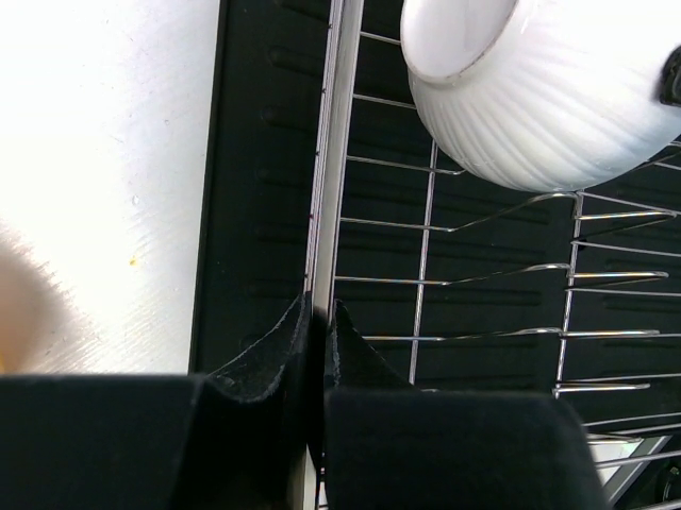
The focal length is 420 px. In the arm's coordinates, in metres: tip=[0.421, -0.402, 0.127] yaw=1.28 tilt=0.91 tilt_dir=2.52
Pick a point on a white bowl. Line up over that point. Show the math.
White bowl: pixel (535, 90)
Where the gripper would land: (280, 288)
Error right in the picture ≈ 0.056 m
Error up in the picture ≈ 0.071 m
Picture right, in the arm's axes = (cos(yaw), sin(yaw)) = (cos(1.28), sin(1.28)) = (0.287, 0.958)
Picture up, in the arm's axes = (-sin(yaw), cos(yaw)) = (-0.958, 0.287)
Move = error right × picture right + error up × picture up = 0.056 × (0.287, 0.958) + 0.071 × (-0.958, 0.287) = (-0.052, 0.074) m
Goal = tip + move = (0.421, -0.402) + (-0.052, 0.074) = (0.369, -0.328) m
Distance to move = √((-0.052)² + 0.074²) = 0.090 m
Already lined up (within 0.02 m)? 0.090 ≥ 0.02, so no
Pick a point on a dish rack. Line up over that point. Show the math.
Dish rack: pixel (427, 249)
Where the gripper would land: (280, 288)
Error right in the picture ≈ 0.084 m
Error up in the picture ≈ 0.020 m
Picture right, in the arm's axes = (cos(yaw), sin(yaw)) = (cos(1.28), sin(1.28)) = (0.287, 0.958)
Picture up, in the arm's axes = (-sin(yaw), cos(yaw)) = (-0.958, 0.287)
Move = error right × picture right + error up × picture up = 0.084 × (0.287, 0.958) + 0.020 × (-0.958, 0.287) = (0.005, 0.086) m
Goal = tip + move = (0.421, -0.402) + (0.005, 0.086) = (0.426, -0.316) m
Distance to move = √(0.005² + 0.086²) = 0.086 m
Already lined up (within 0.02 m)? 0.086 ≥ 0.02, so no
